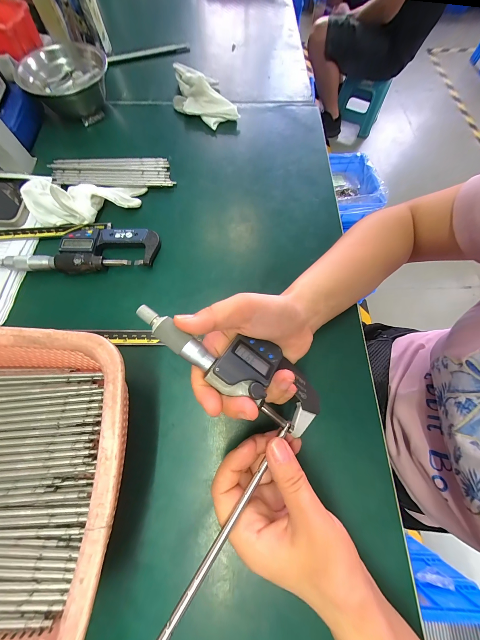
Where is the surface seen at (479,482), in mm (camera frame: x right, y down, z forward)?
(190, 129, 181)

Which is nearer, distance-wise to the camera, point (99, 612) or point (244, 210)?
point (99, 612)

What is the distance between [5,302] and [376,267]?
41.0 centimetres

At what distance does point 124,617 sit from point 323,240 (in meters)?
0.406

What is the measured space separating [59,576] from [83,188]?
1.273 feet

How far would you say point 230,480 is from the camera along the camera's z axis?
16.0 cm

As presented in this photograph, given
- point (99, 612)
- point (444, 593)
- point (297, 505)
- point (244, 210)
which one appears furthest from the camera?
point (444, 593)

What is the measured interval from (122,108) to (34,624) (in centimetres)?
60.2

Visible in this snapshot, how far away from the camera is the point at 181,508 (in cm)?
20.5

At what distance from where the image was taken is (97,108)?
1.154ft

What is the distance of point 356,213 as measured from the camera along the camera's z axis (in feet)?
2.891

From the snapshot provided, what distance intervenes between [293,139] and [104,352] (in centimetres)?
40.3

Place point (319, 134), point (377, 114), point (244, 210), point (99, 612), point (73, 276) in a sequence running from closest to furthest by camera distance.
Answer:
point (99, 612) < point (73, 276) < point (244, 210) < point (319, 134) < point (377, 114)

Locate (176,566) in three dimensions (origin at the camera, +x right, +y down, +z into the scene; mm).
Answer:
(-54, 208, 192)

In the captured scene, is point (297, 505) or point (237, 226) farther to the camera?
point (237, 226)

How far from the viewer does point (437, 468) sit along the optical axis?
0.239 meters

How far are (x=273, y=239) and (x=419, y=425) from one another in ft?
0.917

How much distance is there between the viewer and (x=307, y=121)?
366 millimetres

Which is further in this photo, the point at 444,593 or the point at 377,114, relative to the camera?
the point at 377,114

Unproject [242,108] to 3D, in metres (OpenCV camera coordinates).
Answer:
(0.004, -0.351, 0.378)

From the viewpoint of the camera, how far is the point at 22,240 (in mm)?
281

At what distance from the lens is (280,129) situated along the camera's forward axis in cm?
35.9

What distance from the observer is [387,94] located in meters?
1.318
